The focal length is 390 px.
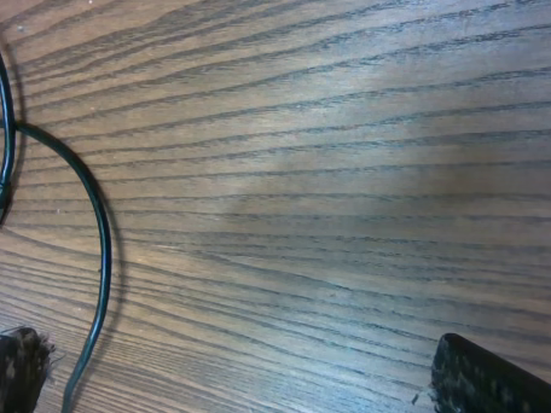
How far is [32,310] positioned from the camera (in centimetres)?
22.5

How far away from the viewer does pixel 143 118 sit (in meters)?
0.170

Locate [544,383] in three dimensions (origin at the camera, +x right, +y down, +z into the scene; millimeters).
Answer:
(47, 31, 72)

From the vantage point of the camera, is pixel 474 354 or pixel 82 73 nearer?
pixel 474 354

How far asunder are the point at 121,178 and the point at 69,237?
0.168ft

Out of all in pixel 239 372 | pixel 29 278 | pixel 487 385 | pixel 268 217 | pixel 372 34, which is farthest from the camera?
pixel 29 278

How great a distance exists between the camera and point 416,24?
131 millimetres

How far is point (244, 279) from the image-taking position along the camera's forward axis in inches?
6.80

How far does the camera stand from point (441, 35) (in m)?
0.129

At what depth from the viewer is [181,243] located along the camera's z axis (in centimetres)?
17.9

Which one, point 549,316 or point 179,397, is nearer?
point 549,316

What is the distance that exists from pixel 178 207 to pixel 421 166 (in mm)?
102

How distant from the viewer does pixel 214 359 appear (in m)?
0.188

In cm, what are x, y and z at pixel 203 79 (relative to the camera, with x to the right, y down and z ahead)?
(-2.9, -5.2, 15.7)

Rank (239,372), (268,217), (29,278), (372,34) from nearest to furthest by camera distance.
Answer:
(372,34), (268,217), (239,372), (29,278)

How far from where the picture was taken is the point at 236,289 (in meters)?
0.175

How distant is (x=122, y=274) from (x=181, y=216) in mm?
51

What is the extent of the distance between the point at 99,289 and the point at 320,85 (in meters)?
0.153

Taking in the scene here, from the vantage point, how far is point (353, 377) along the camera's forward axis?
16.7 centimetres

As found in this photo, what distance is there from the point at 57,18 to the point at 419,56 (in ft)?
0.517

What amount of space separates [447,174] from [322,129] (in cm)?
4.6

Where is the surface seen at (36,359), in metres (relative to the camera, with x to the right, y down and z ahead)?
(-0.057, 0.036, 0.088)

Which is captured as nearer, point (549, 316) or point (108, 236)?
point (549, 316)
